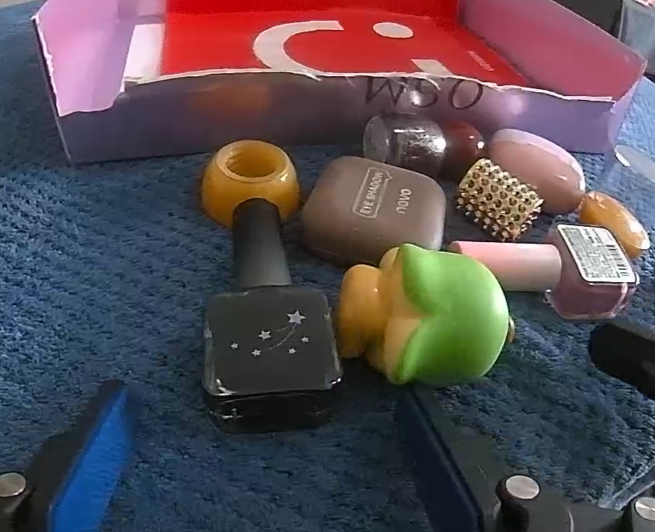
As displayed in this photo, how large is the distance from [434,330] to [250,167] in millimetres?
97

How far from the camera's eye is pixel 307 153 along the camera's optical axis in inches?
8.02

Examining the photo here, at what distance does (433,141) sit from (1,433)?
0.188 m

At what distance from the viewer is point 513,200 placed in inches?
6.92

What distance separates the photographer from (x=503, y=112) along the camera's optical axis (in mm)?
212

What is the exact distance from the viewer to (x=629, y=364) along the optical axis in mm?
126

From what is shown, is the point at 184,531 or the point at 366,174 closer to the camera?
the point at 184,531

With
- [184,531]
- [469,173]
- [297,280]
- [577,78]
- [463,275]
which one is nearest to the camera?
[184,531]

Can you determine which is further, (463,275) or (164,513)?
(463,275)

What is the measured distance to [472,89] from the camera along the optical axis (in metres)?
0.196

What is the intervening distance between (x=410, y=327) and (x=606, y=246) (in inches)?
4.17

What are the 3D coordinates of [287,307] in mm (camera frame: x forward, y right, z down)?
(122, -10, 11)

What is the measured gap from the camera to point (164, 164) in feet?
0.619

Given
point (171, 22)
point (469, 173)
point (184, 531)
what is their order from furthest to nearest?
1. point (171, 22)
2. point (469, 173)
3. point (184, 531)

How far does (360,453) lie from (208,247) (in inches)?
3.38

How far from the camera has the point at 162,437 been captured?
0.363 ft

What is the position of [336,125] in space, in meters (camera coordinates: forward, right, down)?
(0.198, 0.005, -0.060)

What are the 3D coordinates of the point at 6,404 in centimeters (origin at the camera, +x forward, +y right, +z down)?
(10.6, -8.8, 3.9)

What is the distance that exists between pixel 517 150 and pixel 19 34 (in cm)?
38.2

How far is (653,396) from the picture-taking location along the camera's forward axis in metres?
0.116

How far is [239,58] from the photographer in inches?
10.86

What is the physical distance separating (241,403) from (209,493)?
0.024m

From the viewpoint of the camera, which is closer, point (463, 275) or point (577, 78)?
point (463, 275)
